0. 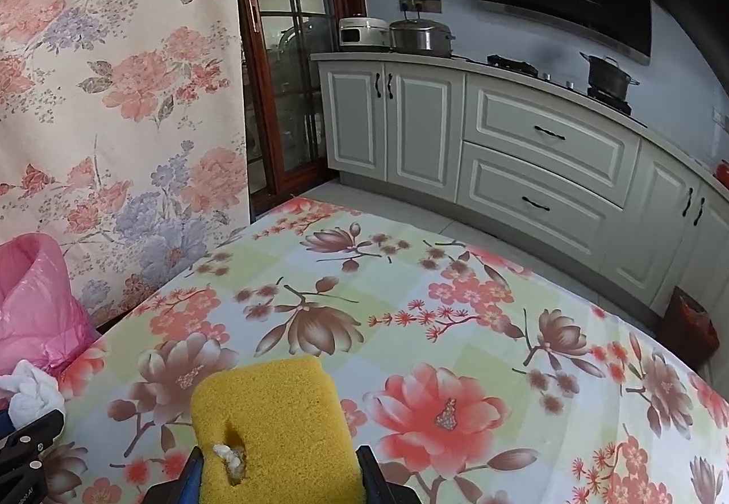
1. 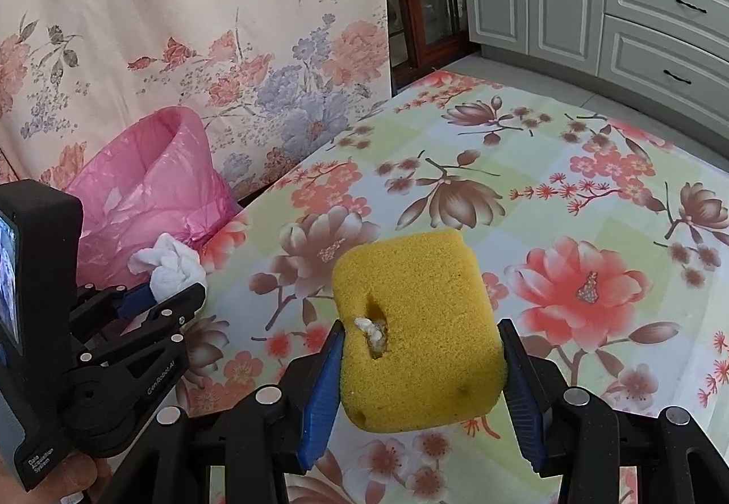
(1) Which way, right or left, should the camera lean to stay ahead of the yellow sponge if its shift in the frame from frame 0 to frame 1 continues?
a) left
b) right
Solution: b)
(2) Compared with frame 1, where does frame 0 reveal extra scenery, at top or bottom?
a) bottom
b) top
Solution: b)
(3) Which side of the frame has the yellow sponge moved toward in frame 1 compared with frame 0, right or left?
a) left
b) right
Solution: b)
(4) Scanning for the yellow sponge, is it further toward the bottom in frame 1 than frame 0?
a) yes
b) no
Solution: b)
